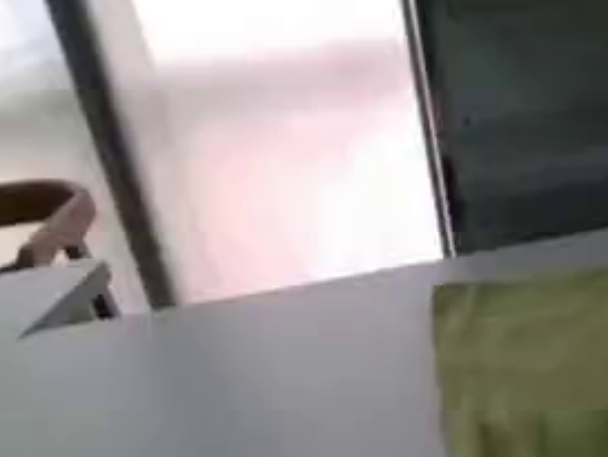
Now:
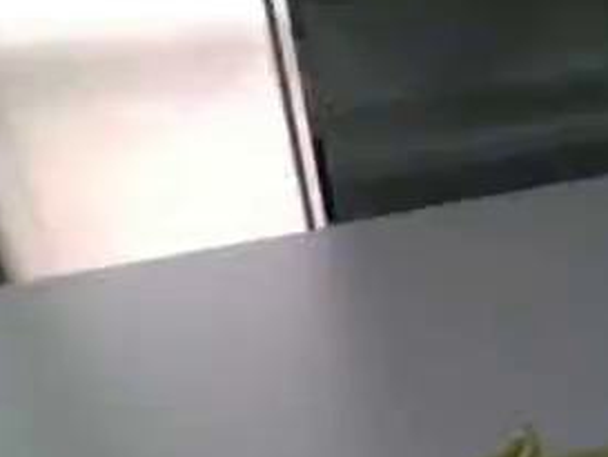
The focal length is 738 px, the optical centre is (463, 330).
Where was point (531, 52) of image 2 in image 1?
out of view
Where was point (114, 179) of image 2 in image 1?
[264, 193]
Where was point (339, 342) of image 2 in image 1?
[429, 404]
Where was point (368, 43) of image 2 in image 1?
[508, 54]
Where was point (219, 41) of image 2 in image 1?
[364, 57]
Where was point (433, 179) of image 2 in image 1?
[572, 193]
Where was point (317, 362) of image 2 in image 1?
[401, 428]
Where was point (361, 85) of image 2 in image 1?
[501, 98]
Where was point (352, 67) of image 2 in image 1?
[492, 80]
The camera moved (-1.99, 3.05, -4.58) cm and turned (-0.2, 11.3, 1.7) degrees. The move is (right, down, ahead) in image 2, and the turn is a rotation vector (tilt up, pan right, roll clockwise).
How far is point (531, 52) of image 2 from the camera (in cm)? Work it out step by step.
Match in image 1: out of view, so can't triangulate
Depth ≈ 149.7 cm
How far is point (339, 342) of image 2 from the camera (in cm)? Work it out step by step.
Match in image 1: (429, 404)
Lens distortion: small
Without the rotation = (429, 404) rotated by (0.2, -11.3, -1.7) degrees = (282, 407)
Disparity in y = 407 − 342 = 65 px
Pixels from centre = 407 − 330 = 77 px
Depth = (focal length × move down − pixels from centre × move ahead) ÷ disparity = (738 × 3.05 − 77 × (-4.58)) ÷ 65 = (2250.9 − (-352.66)) ÷ 65 = 2603.56 ÷ 65 = 40.1 cm
